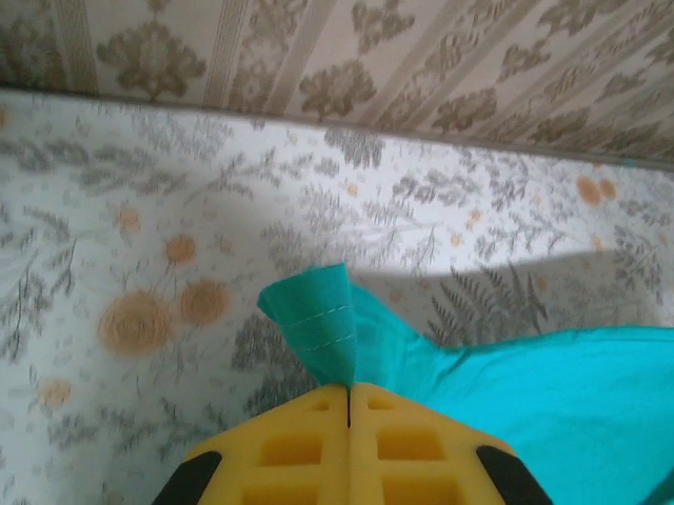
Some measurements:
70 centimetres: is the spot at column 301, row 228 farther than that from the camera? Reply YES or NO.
NO
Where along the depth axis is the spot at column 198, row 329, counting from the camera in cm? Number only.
26.2
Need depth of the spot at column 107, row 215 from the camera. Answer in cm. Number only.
26.0
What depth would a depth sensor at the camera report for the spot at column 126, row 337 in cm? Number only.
24.4
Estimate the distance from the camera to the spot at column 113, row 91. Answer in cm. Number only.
29.8
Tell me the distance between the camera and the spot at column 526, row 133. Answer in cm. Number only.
46.5
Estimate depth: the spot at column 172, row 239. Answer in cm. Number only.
27.2
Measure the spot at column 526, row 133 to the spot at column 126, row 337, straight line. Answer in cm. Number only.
44.7
